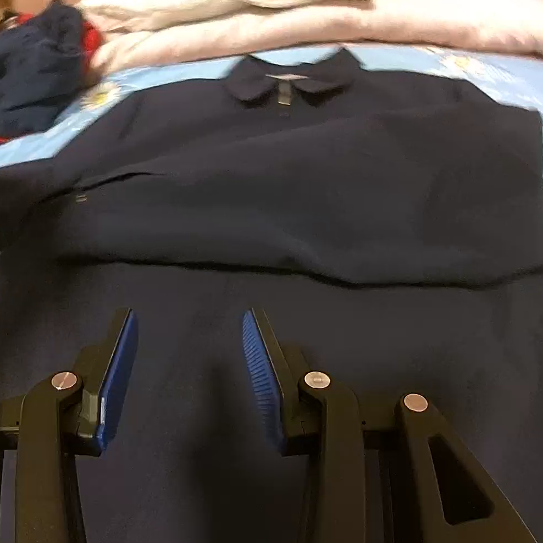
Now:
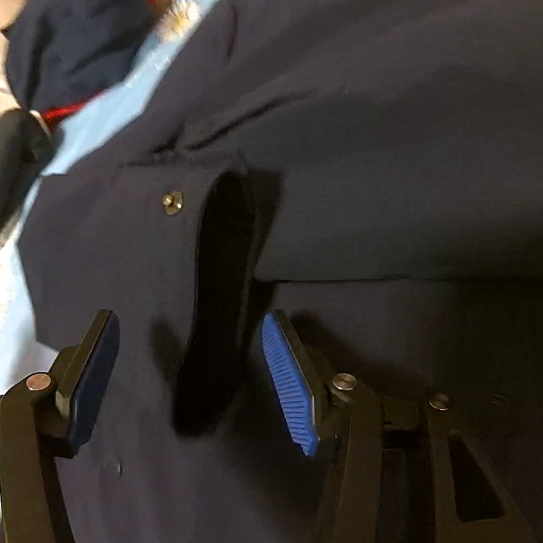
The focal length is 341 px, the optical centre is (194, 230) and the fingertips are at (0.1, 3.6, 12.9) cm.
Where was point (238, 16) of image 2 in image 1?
[138, 110]
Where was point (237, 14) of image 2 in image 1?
[138, 109]
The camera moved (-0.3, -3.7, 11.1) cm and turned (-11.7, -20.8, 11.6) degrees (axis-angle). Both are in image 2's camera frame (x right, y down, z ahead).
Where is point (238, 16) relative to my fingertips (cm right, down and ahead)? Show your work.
Match in image 1: (138, 110)
Lens distortion: too large to triangulate
Depth ≈ 23.2 cm
Right of the camera ≈ 3.5 cm
Down from the camera ≈ -17.1 cm
Offset = (right, down, depth) − fingertips = (3.5, -17.1, 23.2) − (0.1, 3.6, 12.9) = (3.4, -20.7, 10.3) cm
Between the fingers? no
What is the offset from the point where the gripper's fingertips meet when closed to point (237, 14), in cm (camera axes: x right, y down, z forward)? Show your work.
Match in image 1: (138, 109)
Lens distortion: too large to triangulate
Depth ≈ 23.3 cm
Right of the camera ≈ 3.5 cm
Down from the camera ≈ -17.4 cm
Offset = (right, down, depth) − fingertips = (3.5, -17.4, 23.3) − (0.1, 3.6, 12.9) = (3.4, -21.0, 10.4) cm
Between the fingers? no
